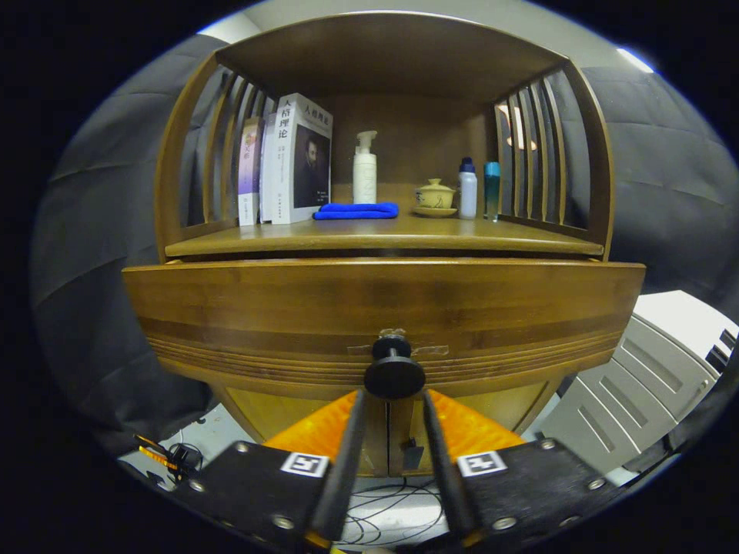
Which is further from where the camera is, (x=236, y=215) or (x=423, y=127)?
(x=423, y=127)

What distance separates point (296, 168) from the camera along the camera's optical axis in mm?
354

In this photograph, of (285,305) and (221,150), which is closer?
(285,305)

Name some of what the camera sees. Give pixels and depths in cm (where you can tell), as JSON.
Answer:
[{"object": "cloth", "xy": [356, 210], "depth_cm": 40.1}, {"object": "knob", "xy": [394, 375]}, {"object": "drawer", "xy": [386, 308]}, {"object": "desk", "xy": [386, 235], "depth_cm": 22.3}]

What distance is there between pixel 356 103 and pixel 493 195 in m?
0.396

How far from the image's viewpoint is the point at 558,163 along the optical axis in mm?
259

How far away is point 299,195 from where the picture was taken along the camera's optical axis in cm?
37.8

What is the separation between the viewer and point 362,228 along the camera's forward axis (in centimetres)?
26.6

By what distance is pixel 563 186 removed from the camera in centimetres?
26.6

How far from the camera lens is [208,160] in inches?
11.06

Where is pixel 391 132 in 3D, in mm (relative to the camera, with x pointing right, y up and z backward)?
(40, 373, -478)

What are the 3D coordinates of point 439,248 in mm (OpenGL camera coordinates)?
(63, 30, -220)

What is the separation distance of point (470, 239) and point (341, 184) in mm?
396

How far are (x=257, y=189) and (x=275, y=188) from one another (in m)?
0.062

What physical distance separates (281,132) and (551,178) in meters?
0.442

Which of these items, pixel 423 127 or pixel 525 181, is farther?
pixel 423 127

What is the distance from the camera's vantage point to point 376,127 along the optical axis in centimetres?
47.3

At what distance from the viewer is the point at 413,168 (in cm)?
50.7
